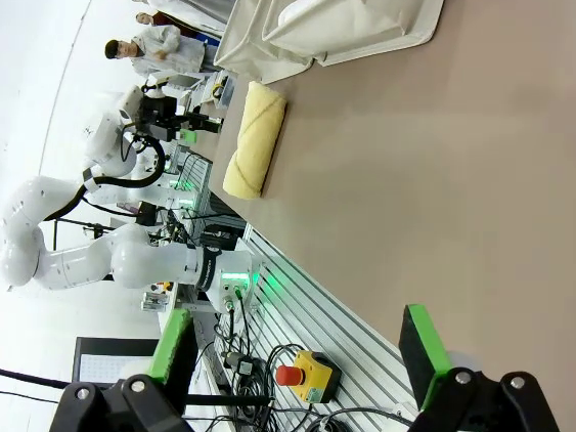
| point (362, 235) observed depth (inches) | 17 |
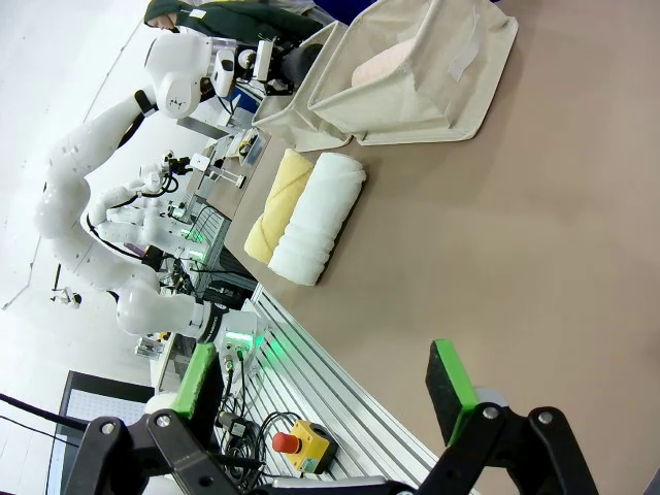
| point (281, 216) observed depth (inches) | 28 |
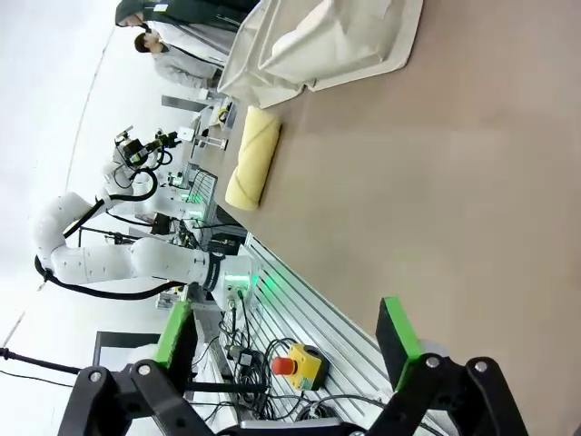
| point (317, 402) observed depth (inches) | 23 |
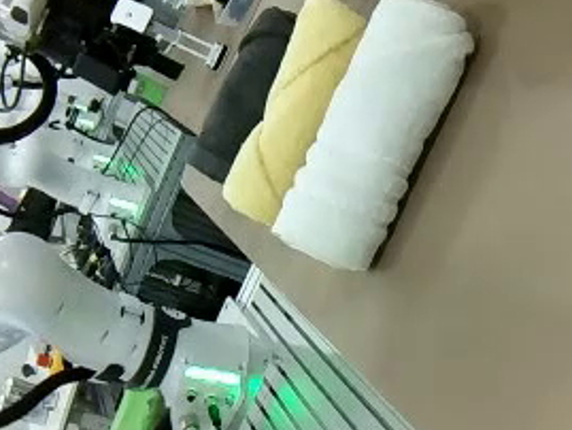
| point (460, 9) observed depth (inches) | 24 |
